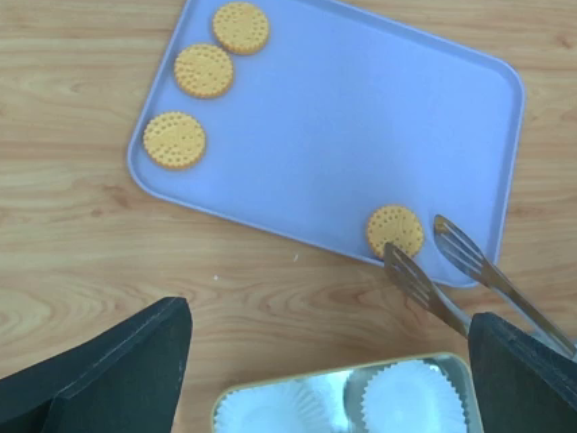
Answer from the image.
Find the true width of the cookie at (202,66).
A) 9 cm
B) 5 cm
B) 5 cm
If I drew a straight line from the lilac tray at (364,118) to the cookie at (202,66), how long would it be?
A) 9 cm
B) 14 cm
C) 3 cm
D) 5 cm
B) 14 cm
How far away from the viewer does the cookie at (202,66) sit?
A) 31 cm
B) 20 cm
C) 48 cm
C) 48 cm
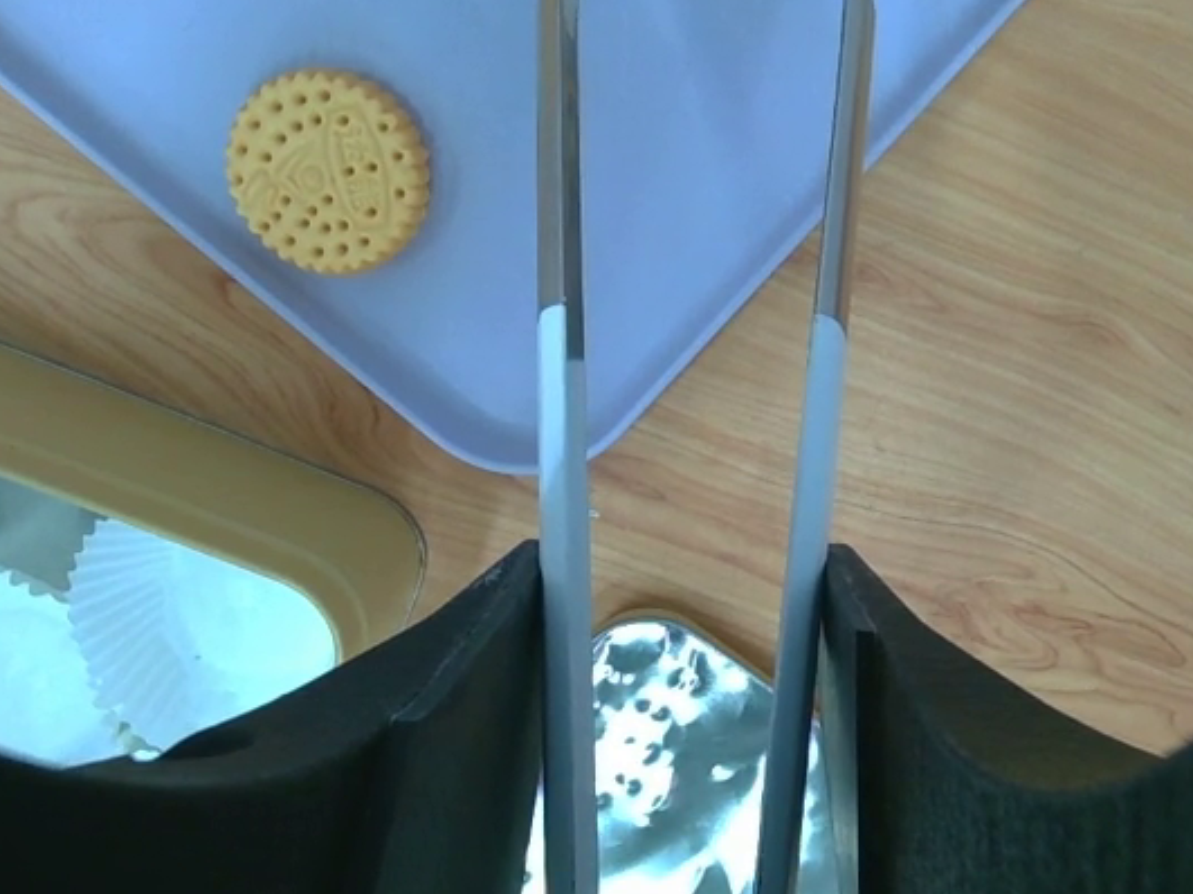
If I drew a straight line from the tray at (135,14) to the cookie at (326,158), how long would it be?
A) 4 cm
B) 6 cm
B) 6 cm
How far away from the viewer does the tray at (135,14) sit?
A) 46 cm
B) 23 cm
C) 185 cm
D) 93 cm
B) 23 cm
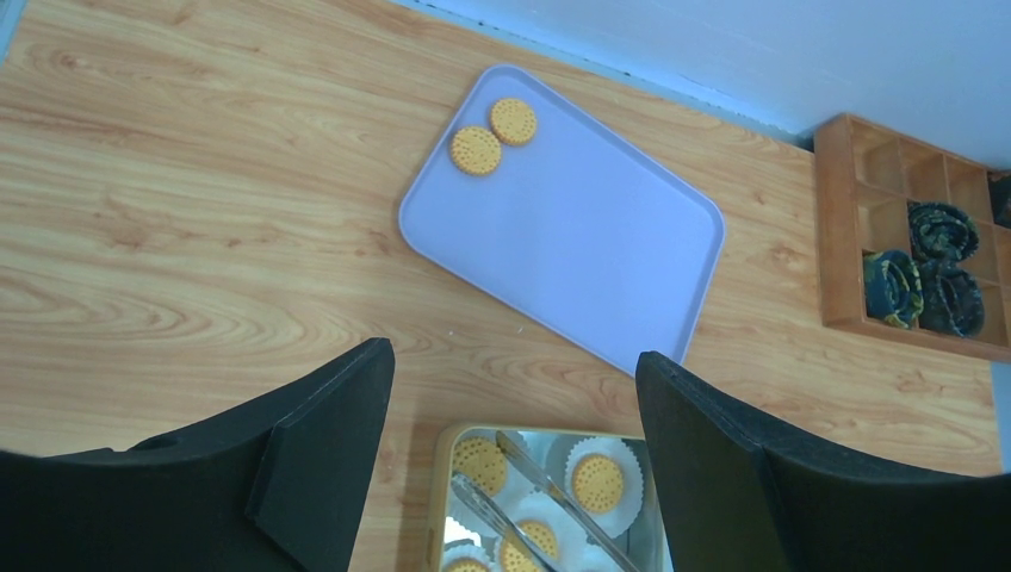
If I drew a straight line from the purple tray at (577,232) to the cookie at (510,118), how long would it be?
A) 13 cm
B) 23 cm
A) 13 cm
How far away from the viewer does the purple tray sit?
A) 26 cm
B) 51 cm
B) 51 cm
